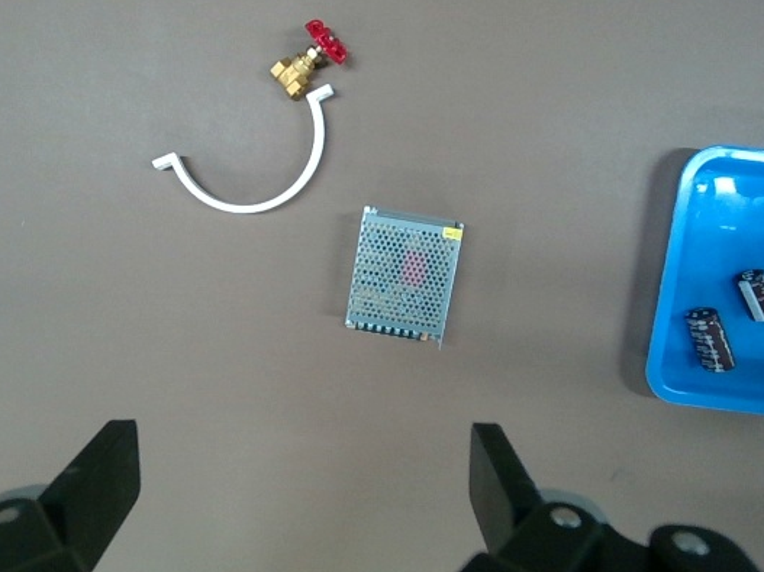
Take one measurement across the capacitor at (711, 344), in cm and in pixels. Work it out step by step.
Real span ≈ 6.5 cm
Opposite edges: (698, 308), (721, 370)
Apparent span = √((721 − 698)² + (370 − 308)²) = 66 px
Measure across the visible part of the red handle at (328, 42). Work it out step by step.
Real span ≈ 4.8 cm
Opposite edges: (310, 22), (344, 59)
Apparent span = √((344 − 310)² + (59 − 22)²) = 50 px
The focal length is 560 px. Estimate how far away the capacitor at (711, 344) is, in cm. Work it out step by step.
Distance = focal length × real span ÷ apparent span = 560 × 6.5 ÷ 66 = 55.2 cm
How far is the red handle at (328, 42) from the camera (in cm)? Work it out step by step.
Distance = focal length × real span ÷ apparent span = 560 × 4.8 ÷ 50 = 53.8 cm
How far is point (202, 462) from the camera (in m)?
0.631
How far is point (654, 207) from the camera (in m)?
0.580
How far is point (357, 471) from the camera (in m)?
0.625
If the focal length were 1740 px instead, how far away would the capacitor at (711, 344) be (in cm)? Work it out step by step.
Distance = focal length × real span ÷ apparent span = 1740 × 6.5 ÷ 66 = 171.4 cm
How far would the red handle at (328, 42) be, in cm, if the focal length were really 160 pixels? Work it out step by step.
Distance = focal length × real span ÷ apparent span = 160 × 4.8 ÷ 50 = 15.4 cm
